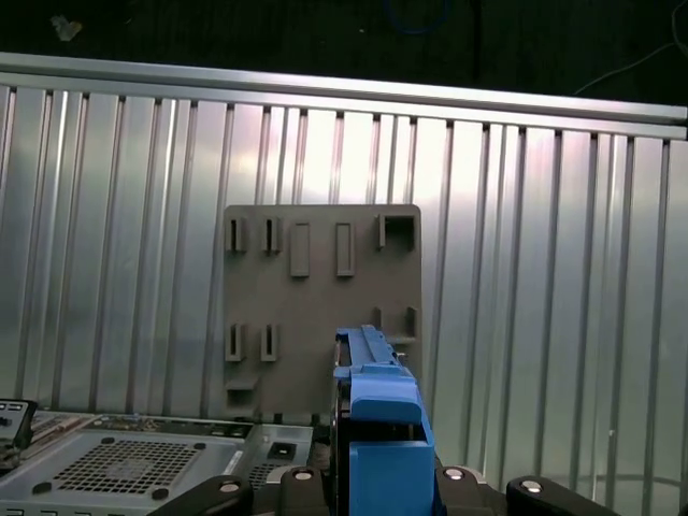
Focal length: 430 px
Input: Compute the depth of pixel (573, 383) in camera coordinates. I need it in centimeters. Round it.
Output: 45
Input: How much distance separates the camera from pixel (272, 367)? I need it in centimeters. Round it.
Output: 44
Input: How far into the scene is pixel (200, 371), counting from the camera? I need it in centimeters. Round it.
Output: 45
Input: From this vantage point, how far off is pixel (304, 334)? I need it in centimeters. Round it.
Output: 44
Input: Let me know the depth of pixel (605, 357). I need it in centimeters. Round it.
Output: 45
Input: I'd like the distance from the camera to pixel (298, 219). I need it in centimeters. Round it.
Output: 44
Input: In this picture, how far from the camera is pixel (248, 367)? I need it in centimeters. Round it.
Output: 44
